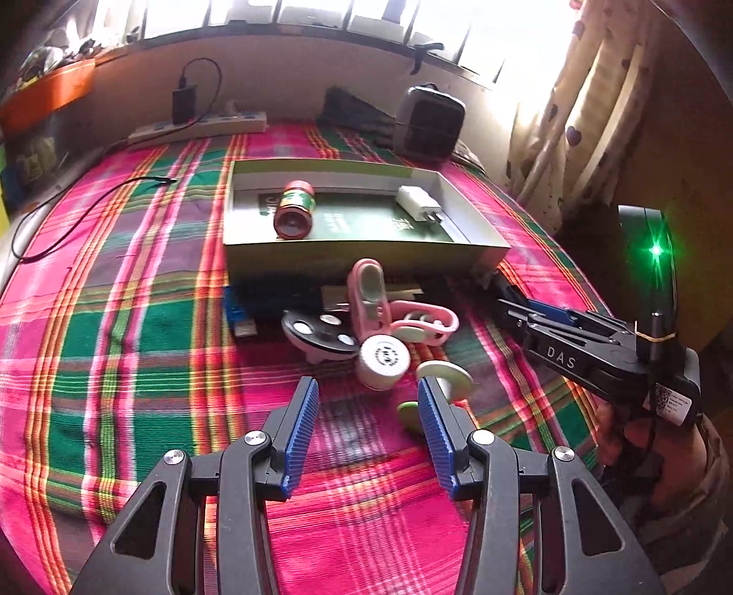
(1) Grasp planning: width of the white round cap at (383, 362)?
Solution: 27 mm
(2) Which is nearer to the camera, would you say: the white charger at (413, 199) or the white round cap at (383, 362)?
Solution: the white round cap
